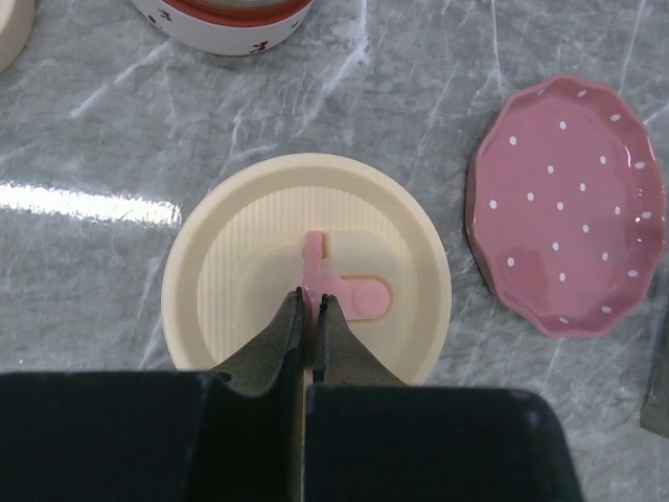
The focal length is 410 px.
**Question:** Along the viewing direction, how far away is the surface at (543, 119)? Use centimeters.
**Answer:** 30.9

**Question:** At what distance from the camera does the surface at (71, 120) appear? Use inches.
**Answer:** 8.3

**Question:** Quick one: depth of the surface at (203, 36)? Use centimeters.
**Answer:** 21.1

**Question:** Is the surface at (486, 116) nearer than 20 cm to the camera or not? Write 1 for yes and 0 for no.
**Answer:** 0

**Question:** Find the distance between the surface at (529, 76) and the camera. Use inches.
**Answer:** 12.5

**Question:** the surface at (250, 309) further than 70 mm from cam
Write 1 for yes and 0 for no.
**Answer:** 1

